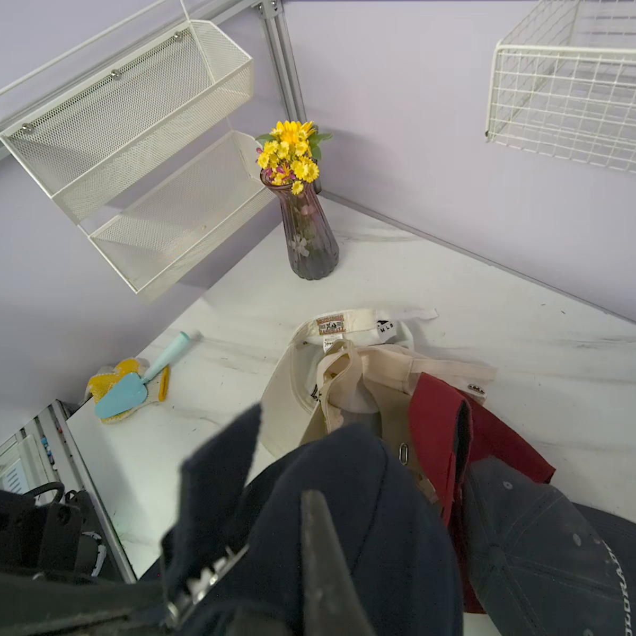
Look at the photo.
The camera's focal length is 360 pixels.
Distance between end-effector fingertips and the dark grey baseball cap, in centimetres? Digits only.
34.8
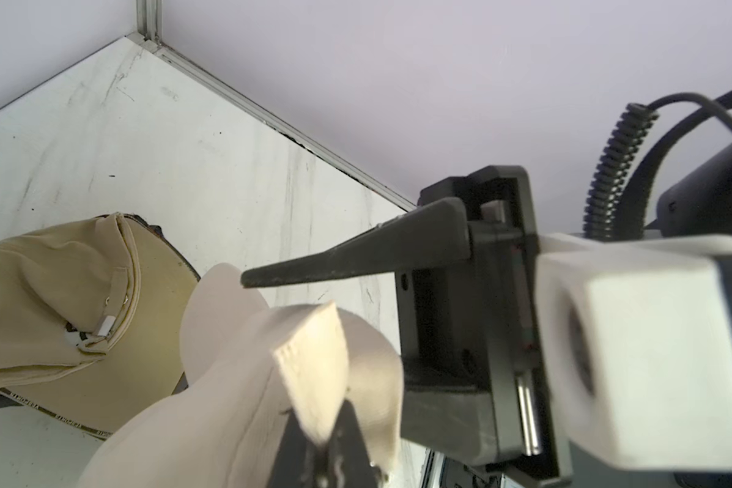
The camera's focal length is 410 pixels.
Distance between end-effector fingertips and the tan cap at pixel (55, 325), in centimetres? Digits only.
42.6
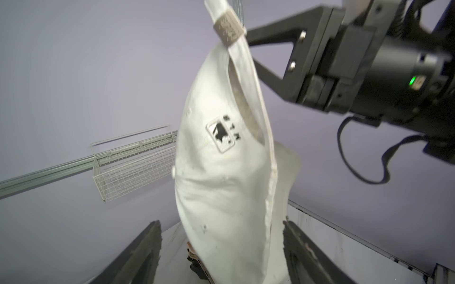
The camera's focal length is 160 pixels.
Distance between end-effector fingertips and the strap at pixel (357, 119), in centimetres? Digits only.
13.8
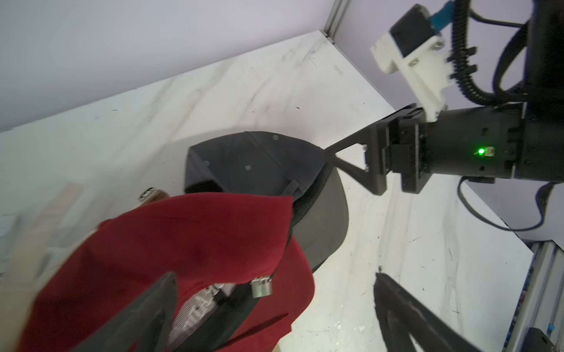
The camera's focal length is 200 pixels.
Distance between end-effector fingertips and the cap at pixel (251, 163), in centimetres? Digits only.
23.9
